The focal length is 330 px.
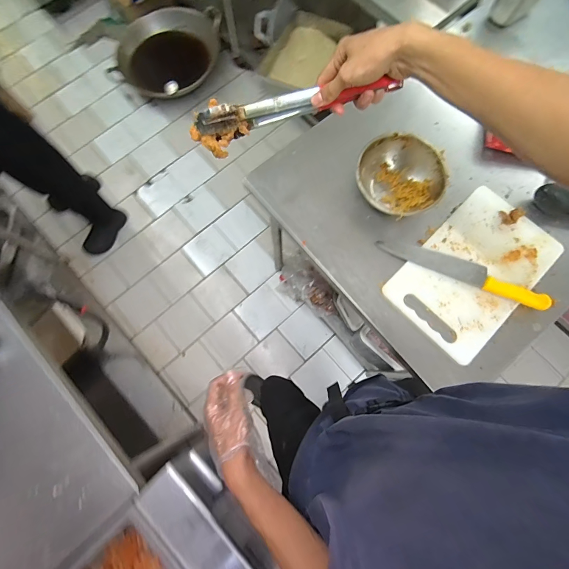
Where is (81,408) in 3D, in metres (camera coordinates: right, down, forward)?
(-0.425, 0.261, 0.699)

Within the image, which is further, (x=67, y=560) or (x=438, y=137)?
(x=438, y=137)

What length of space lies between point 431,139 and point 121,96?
1945mm

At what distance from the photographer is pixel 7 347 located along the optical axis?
71.9cm

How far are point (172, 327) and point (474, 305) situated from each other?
4.375 feet

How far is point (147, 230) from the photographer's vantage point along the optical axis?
1743mm

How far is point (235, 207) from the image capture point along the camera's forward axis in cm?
169.8

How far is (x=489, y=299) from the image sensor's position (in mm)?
712

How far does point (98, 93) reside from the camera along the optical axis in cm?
199.6

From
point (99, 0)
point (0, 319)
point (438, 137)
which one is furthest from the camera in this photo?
point (99, 0)

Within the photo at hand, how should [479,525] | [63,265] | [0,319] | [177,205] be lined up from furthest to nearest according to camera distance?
[177,205]
[63,265]
[0,319]
[479,525]

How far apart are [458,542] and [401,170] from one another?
750 millimetres

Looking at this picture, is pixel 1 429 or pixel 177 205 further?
pixel 177 205

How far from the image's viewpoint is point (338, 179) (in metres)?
0.81

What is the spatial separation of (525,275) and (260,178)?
63.8 cm

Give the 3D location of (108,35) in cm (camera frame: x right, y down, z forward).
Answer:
(-109.8, -155.4, 208.6)

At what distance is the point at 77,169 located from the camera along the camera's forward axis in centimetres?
174.7

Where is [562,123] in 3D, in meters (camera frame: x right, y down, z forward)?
(0.249, -0.144, 0.299)

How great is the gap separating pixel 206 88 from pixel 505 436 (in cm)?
221.7

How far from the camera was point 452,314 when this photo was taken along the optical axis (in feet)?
2.35

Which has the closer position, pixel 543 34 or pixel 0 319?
pixel 0 319

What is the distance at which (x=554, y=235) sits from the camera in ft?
2.59

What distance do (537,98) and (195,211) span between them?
65.13 inches
